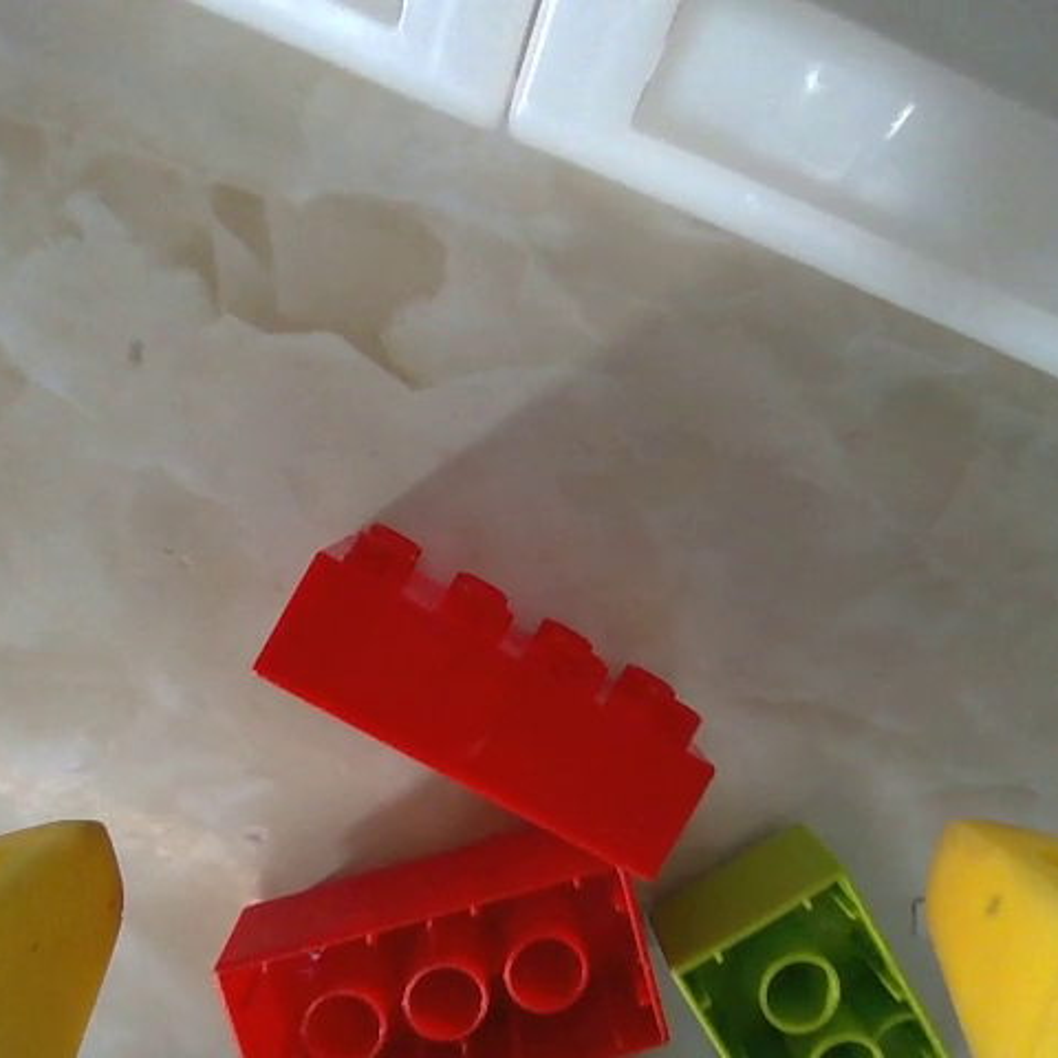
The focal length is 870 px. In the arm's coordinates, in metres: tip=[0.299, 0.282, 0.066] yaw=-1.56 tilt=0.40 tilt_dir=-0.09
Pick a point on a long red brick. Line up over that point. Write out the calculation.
Long red brick: at (488, 728)
Spot straight below the gripper: (516, 783)
Gap right in the image ≈ -0.004 m
Gap up in the image ≈ 0.008 m
Image right, in the arm's axes = (cos(yaw), sin(yaw)) = (cos(-1.56), sin(-1.56)) = (0.011, -1.000)
Image up, in the arm's axes = (-sin(yaw), cos(yaw)) = (1.000, 0.011)
Move = gap right × image right + gap up × image up = -0.004 × (0.011, -1.000) + 0.008 × (1.000, 0.011) = (0.008, 0.004) m
Goal = tip + move = (0.299, 0.282) + (0.008, 0.004) = (0.307, 0.286) m
Length of the move = √(0.008² + 0.004²) = 0.009 m
Lined up before the move (within 0.02 m)? 0.009 < 0.02, so yes
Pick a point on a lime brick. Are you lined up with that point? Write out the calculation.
Lime brick: at (785, 970)
Spot straight below the gripper: (516, 783)
Gap right in the image ≈ 0.045 m
Gap up in the image ≈ -0.037 m
Image right, in the arm's axes = (cos(yaw), sin(yaw)) = (cos(-1.56), sin(-1.56)) = (0.011, -1.000)
Image up, in the arm's axes = (-sin(yaw), cos(yaw)) = (1.000, 0.011)
Move = gap right × image right + gap up × image up = 0.045 × (0.011, -1.000) + (-0.037) × (1.000, 0.011) = (-0.037, -0.045) m
Goal = tip + move = (0.299, 0.282) + (-0.037, -0.045) = (0.262, 0.237) m
Length of the move = √((-0.037)² + (-0.045)²) = 0.058 m
Lined up (within 0.02 m)? 0.058 ≥ 0.02, so no
